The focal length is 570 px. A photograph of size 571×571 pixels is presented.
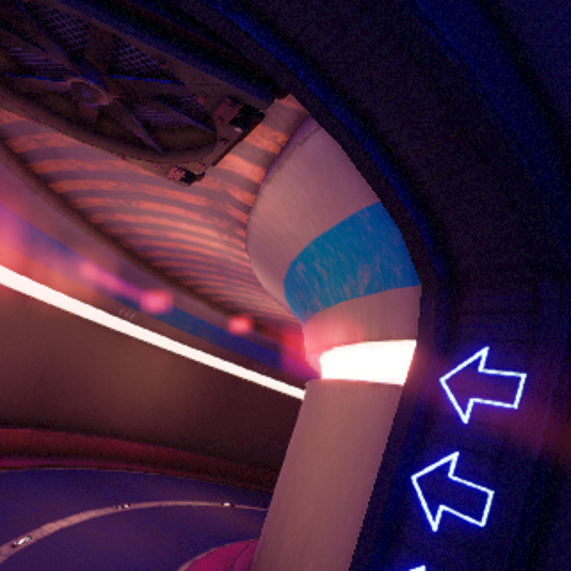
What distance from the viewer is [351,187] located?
10002 millimetres

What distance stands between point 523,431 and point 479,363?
144cm

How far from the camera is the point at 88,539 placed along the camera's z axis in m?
19.0

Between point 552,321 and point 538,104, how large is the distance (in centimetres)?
229

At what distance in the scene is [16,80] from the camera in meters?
10.9

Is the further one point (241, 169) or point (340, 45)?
point (241, 169)

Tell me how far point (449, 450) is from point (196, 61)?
6352 mm

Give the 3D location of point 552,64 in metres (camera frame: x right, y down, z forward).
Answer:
(2.55, -2.14, 6.16)

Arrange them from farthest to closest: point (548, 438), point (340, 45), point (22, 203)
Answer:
point (22, 203)
point (340, 45)
point (548, 438)

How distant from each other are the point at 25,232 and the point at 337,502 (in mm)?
17826

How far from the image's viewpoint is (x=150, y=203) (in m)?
20.4

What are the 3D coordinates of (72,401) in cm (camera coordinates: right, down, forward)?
(-1226, 662, 3075)

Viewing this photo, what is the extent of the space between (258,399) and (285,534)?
32409 millimetres

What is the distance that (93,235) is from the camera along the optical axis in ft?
80.0

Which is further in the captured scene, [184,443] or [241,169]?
[184,443]

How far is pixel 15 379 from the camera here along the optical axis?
86.0 feet

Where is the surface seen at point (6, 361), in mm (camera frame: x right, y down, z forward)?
(-13359, 3653, 25322)

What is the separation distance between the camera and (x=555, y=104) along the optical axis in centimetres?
638

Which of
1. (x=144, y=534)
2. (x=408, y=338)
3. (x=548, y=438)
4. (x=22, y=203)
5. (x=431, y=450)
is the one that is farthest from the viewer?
(x=144, y=534)

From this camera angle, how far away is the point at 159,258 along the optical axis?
28944 mm

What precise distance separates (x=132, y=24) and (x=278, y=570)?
11259 millimetres

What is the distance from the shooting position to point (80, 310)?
99.8 ft

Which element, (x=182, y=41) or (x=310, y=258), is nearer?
(x=182, y=41)
